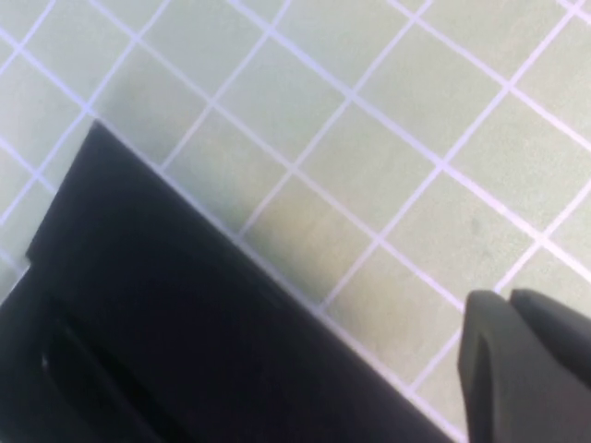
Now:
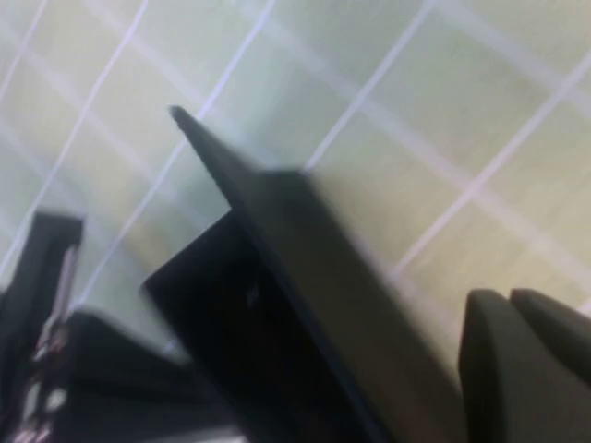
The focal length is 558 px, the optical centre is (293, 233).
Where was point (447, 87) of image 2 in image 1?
[256, 151]
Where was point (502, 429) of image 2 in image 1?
on the gripper
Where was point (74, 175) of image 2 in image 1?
out of view
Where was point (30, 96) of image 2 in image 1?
out of view
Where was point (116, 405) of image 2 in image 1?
out of view
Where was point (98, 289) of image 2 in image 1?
out of view
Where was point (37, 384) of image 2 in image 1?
out of view
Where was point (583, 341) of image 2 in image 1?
on the gripper
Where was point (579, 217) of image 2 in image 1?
[348, 240]
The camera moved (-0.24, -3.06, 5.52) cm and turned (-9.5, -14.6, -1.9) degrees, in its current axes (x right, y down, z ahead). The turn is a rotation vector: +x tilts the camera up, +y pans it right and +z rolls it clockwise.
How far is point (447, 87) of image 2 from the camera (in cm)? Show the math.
Match in image 1: (256, 151)
Lens distortion: small
With the camera's turn undone = (256, 151) rotated by (9.5, 14.6, 1.9) degrees = (406, 52)
Shift in x = 406 - 447 = -41 px
Pixels from centre = 406 - 293 = 113 px
Depth = (focal length * move right - pixels from centre * move ahead) / shift = (558 * (-0.24) - 113 * 5.52) / (-41) = (-133.92 - 623.76) / (-41) = -757.68 / (-41) = 18.5 cm
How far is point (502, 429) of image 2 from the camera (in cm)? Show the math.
Match in image 1: it moves with the camera, so can't triangulate
Depth ≈ 6.9 cm
